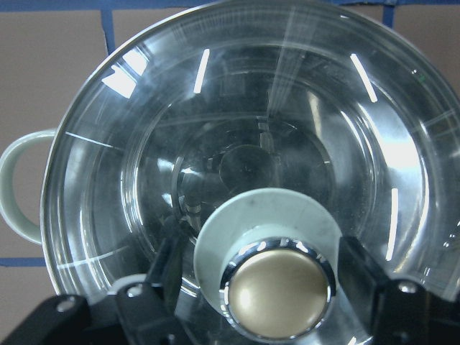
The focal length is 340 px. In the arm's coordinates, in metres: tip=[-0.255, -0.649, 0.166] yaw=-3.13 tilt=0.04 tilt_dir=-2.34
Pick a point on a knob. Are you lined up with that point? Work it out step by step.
Knob: at (278, 290)
Where the gripper would land: (260, 253)
Gap right in the image ≈ 0.004 m
Gap up in the image ≈ 0.002 m
Image right, in the arm's axes = (cos(yaw), sin(yaw)) = (cos(-3.13), sin(-3.13)) = (-1.000, -0.012)
Image up, in the arm's axes = (-sin(yaw), cos(yaw)) = (0.012, -1.000)
Move = gap right × image right + gap up × image up = 0.004 × (-1.000, -0.012) + 0.002 × (0.012, -1.000) = (-0.004, -0.002) m
Target = tip + move = (-0.255, -0.649) + (-0.004, -0.002) = (-0.259, -0.651) m
Length of the move = √((-0.004)² + (-0.002)²) = 0.004 m
Lined up (within 0.02 m)? 0.004 < 0.02, so yes
